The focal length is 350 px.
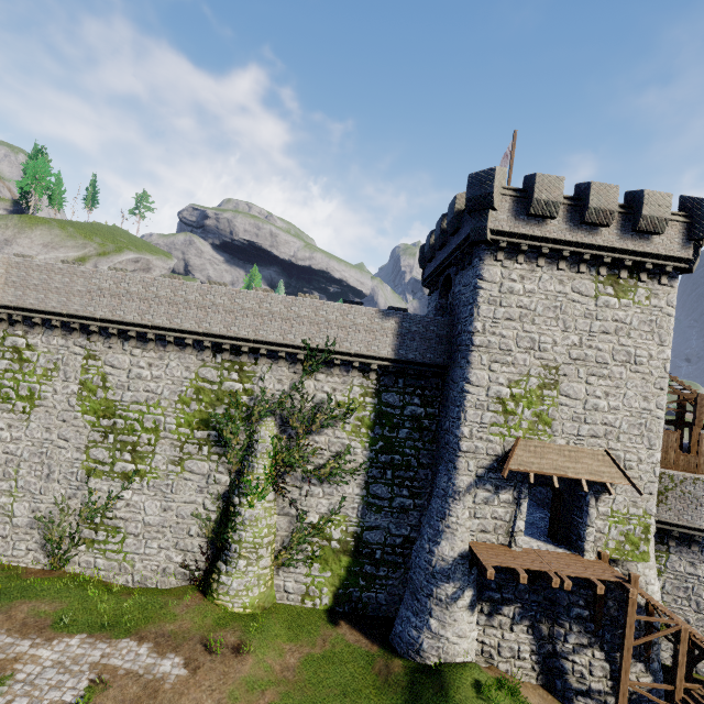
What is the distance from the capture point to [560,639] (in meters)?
15.9

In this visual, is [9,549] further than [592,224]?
Yes

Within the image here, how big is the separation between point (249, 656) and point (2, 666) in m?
8.83

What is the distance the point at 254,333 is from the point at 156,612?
13.8m

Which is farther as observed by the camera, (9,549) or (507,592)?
(9,549)

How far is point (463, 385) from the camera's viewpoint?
1664cm

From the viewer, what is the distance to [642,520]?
54.2 ft

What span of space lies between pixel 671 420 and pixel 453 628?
1761 cm

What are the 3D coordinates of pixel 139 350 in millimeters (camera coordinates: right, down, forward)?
(-11470, -89, 18969)

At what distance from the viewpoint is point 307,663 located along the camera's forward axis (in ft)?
52.1

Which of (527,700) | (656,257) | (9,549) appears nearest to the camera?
(527,700)

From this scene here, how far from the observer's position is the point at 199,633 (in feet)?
51.4

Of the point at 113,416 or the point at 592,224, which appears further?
the point at 113,416

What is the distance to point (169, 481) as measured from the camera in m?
18.8

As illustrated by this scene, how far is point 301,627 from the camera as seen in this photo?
1758cm

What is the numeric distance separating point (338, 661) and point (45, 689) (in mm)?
11066

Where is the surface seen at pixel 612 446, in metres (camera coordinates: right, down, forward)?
(12.26, 4.43, 16.59)

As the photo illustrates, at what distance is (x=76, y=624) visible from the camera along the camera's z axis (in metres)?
15.1

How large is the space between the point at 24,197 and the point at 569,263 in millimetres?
92007

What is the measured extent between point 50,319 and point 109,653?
1573 centimetres

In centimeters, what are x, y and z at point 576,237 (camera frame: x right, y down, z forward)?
(1047, -535, 1639)

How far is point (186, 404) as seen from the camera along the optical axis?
62.2 feet

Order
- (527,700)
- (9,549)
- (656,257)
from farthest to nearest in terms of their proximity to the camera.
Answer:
(9,549) → (656,257) → (527,700)
